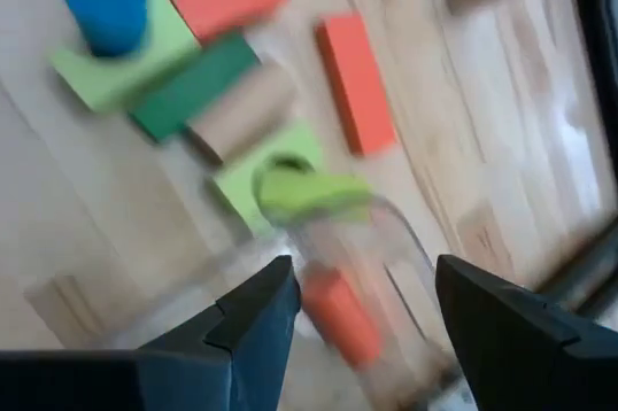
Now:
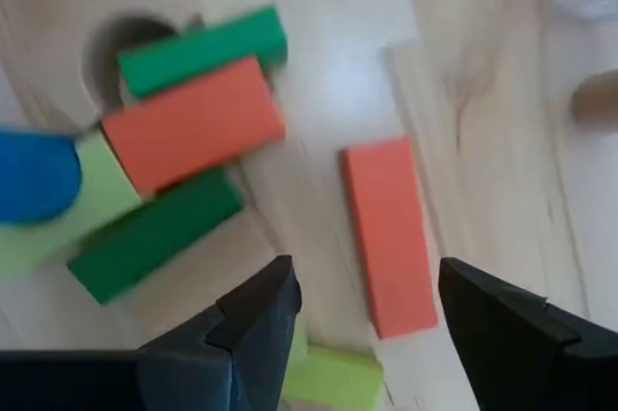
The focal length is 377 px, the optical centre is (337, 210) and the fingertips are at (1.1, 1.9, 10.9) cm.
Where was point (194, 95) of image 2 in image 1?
out of view
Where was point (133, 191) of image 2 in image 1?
[187, 29]
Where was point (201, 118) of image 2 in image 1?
out of view
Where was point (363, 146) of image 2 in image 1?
[333, 19]
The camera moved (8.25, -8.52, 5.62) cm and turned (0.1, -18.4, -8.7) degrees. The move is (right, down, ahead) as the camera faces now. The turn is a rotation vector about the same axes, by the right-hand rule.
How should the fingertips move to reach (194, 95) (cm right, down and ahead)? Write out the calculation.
In image 1: out of view, so can't triangulate
Estimated depth: about 13.6 cm
Right of the camera = (x - centre x) * depth / focal length = (194 - 337) * 13.6 / 377 = -5.2 cm
Down from the camera = (y - centre y) * depth / focal length = (95 - 210) * 13.6 / 377 = -4.1 cm
Offset = (right, down, depth) - fingertips = (-5.2, -4.1, 13.6) - (1.1, 1.9, 10.9) = (-6.3, -6.0, 2.7) cm
Between the fingers? no
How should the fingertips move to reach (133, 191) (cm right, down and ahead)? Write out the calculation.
In image 1: (187, 29)
Lens distortion: small
Corrected for the turn = (187, 29) rotated by (-0.1, 18.4, 8.7) degrees = (342, 30)
Shift in x = 342 - 133 = 209 px
Pixels from centre = 342 - 337 = 5 px
Depth = (focal length * move right - pixels from centre * move ahead) / shift = (377 * 8.25 - 5 * 5.62) / 209 = (3110.25 - 28.1) / 209 = 3082.15 / 209 = 14.7 cm
Right of the camera = (x - centre x) * depth / focal length = (133 - 337) * 14.7 / 377 = -8.0 cm
Down from the camera = (y - centre y) * depth / focal length = (191 - 210) * 14.7 / 377 = -0.7 cm
Offset = (right, down, depth) - fingertips = (-8.0, -0.7, 14.7) - (1.1, 1.9, 10.9) = (-9.1, -2.6, 3.8) cm
Between the fingers? no
